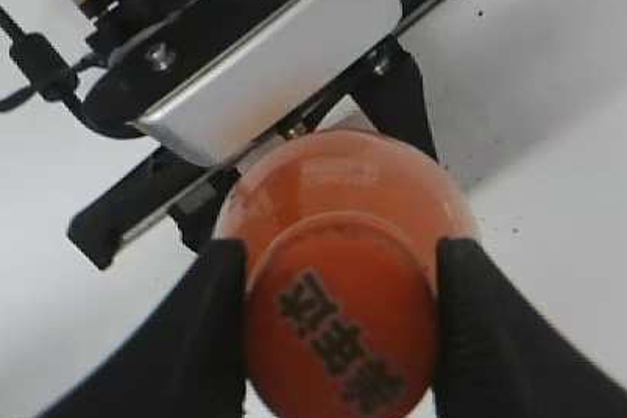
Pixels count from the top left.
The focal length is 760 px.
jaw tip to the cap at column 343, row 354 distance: 1.7 centimeters
